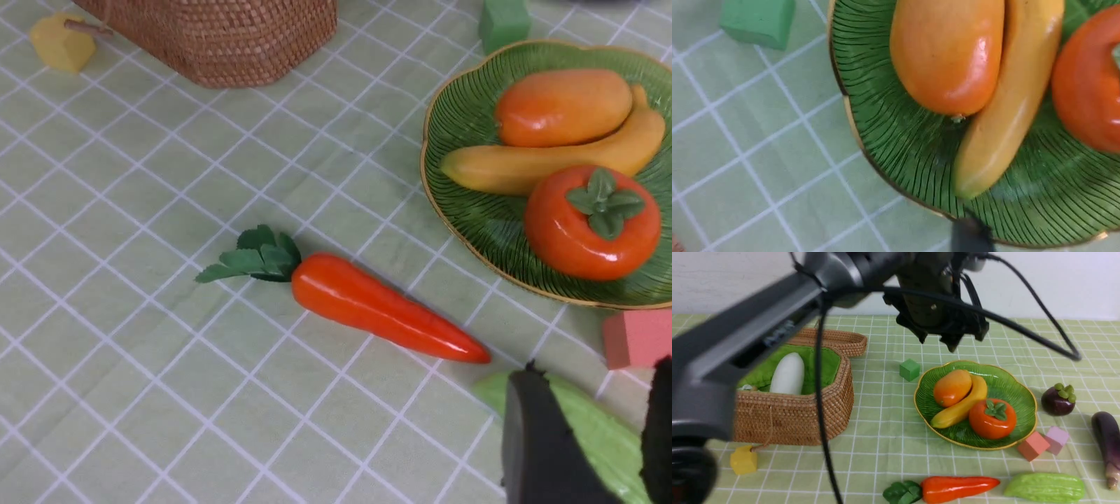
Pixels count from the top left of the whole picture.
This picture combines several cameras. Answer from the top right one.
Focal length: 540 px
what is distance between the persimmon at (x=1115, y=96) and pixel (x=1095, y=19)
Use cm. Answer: approximately 4.6cm
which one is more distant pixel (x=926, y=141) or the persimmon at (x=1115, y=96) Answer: pixel (x=926, y=141)
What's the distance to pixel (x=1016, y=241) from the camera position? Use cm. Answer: approximately 31.4cm
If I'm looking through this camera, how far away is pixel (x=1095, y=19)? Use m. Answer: approximately 0.297m
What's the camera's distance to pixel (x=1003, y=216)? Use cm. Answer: approximately 32.0cm
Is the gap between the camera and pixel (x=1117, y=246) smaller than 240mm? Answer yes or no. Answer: no
